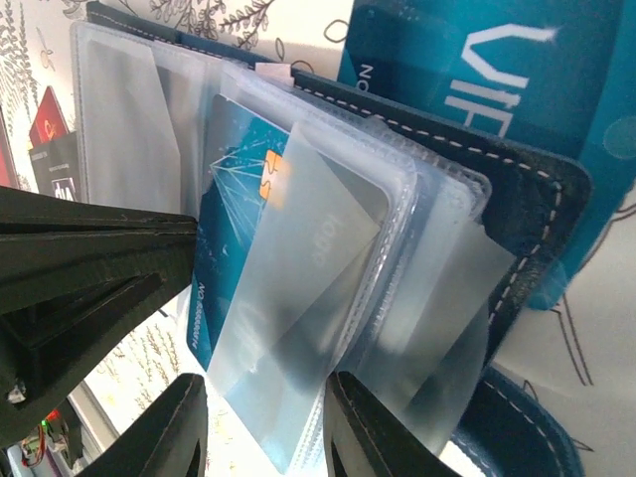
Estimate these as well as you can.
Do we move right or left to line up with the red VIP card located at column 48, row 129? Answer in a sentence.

Horizontally, the red VIP card located at column 48, row 129 is offset from the gripper to the left.

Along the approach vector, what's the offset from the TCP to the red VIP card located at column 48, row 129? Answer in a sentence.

The remaining forward travel before the fingers are even with the red VIP card located at column 48, row 129 is 14.6 cm.

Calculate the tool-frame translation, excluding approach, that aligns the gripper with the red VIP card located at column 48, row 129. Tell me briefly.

Go 11.6 cm left and 3.1 cm up.

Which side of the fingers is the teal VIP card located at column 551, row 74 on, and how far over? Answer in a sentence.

The arm's lateral step to align the jaws with the teal VIP card located at column 551, row 74 is 4.1 cm right.

